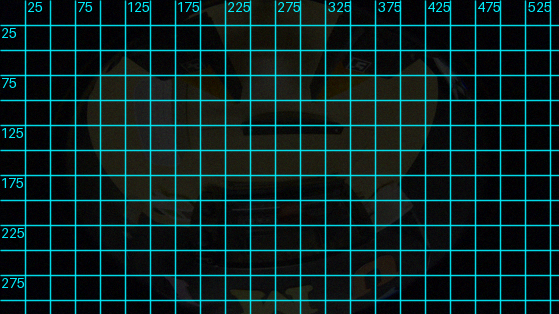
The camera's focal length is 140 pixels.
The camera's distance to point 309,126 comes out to 169 millimeters.
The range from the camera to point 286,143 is 227 millimeters.
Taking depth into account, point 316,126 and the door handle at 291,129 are 33 millimeters apart.
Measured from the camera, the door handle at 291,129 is 168 millimeters away.
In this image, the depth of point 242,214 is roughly 281 millimeters.
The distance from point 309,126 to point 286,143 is 67 millimeters.
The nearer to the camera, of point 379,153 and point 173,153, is point 173,153.
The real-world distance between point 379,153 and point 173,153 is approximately 443 millimeters.
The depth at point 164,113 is 150 millimeters.
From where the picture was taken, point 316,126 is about 171 millimeters away.
